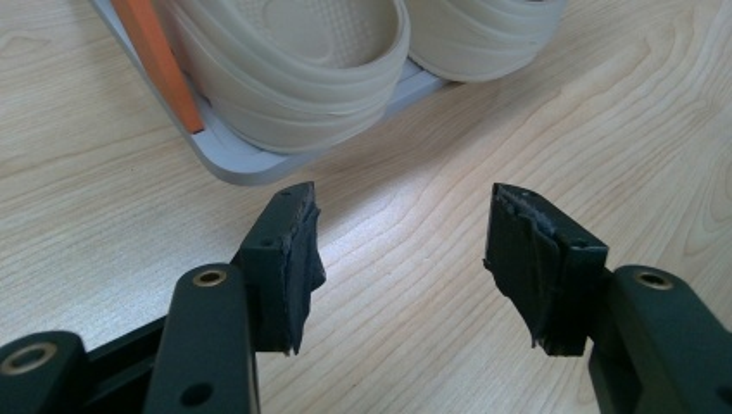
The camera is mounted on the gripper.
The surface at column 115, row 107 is 0.0 cm above the table.
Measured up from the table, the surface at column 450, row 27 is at 4.5 cm.
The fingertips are 6.2 cm off the table.
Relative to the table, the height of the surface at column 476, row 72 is 2.7 cm.
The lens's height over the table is 16.1 cm.
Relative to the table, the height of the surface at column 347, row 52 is 4.3 cm.
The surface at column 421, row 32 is 3.4 cm above the table.
